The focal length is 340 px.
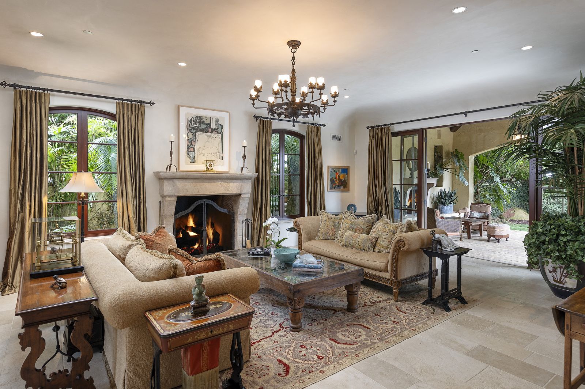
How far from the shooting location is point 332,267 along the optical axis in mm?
3596

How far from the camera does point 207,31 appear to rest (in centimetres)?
342

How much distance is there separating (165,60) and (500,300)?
493 cm

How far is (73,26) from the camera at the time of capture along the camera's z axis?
3.27 meters

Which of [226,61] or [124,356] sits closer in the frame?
[124,356]

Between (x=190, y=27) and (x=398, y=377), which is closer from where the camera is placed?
(x=398, y=377)

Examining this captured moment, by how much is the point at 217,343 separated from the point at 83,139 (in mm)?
4276

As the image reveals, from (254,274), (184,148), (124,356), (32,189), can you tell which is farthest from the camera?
(184,148)

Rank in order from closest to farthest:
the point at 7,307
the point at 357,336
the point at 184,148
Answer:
the point at 357,336, the point at 7,307, the point at 184,148

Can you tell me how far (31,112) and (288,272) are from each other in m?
3.91

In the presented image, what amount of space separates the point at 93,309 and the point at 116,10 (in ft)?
8.42

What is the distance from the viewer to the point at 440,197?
387 inches

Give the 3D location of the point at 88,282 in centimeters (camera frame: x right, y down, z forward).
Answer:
(-141, 61, 236)

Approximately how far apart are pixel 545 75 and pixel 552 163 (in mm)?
1616

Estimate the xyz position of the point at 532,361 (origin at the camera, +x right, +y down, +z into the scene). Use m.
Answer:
(1.79, 1.25, 2.54)

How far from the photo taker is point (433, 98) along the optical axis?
617 cm

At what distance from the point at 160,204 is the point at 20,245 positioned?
5.93 feet

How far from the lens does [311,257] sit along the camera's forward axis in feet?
12.0

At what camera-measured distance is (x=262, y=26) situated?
331 centimetres

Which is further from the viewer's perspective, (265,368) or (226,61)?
(226,61)

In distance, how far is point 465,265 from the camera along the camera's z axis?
555 centimetres

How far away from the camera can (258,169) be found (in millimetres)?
6352

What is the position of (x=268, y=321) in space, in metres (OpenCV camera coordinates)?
(-0.24, 1.24, 3.30)
